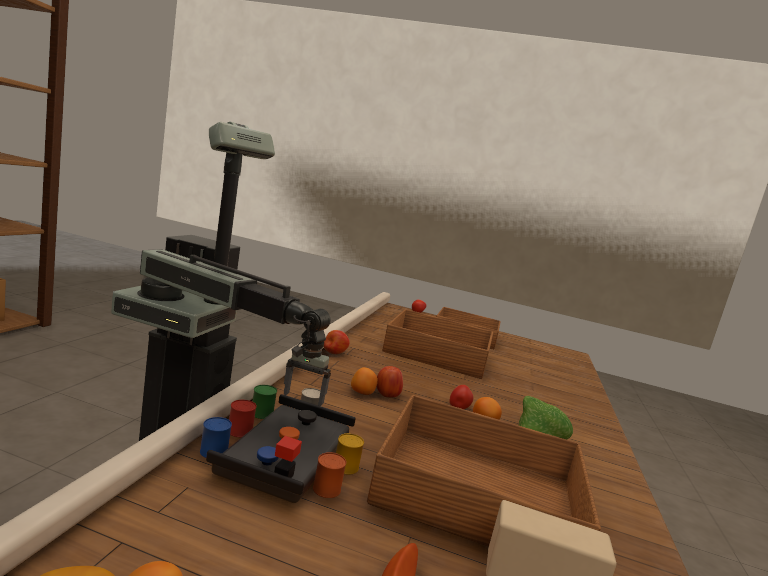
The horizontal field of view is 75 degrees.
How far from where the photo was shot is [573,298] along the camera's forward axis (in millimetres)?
8823

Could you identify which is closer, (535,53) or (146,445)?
(146,445)

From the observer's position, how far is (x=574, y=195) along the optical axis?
8.559m

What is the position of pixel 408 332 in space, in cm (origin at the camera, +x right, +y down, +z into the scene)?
(12.3, 22.3, 250.4)

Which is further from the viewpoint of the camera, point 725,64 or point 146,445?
point 725,64

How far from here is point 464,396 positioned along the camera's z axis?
6.601 feet

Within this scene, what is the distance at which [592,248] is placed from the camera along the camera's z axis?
8614 millimetres

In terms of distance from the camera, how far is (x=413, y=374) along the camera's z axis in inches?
91.97

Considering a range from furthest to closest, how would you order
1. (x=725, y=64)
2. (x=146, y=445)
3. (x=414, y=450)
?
1. (x=725, y=64)
2. (x=414, y=450)
3. (x=146, y=445)

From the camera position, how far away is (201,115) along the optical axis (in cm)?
1016.9

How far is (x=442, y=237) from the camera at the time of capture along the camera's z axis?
30.394 feet

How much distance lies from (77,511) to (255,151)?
3.978 feet

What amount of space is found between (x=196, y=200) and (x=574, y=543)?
10.669 metres

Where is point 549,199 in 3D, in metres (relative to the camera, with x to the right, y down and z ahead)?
(2.872, -1.536, 8.674)

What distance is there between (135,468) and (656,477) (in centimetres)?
367.3

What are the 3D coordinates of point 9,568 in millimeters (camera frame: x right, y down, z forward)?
(-698, 523, 931)

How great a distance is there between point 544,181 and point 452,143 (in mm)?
1748

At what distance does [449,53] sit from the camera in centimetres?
873.5

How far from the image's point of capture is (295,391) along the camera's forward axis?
6.316ft

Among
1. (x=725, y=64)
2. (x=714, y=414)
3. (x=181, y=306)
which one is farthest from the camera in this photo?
(x=725, y=64)

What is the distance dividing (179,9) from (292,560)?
11429 millimetres

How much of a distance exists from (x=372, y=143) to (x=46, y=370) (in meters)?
7.056
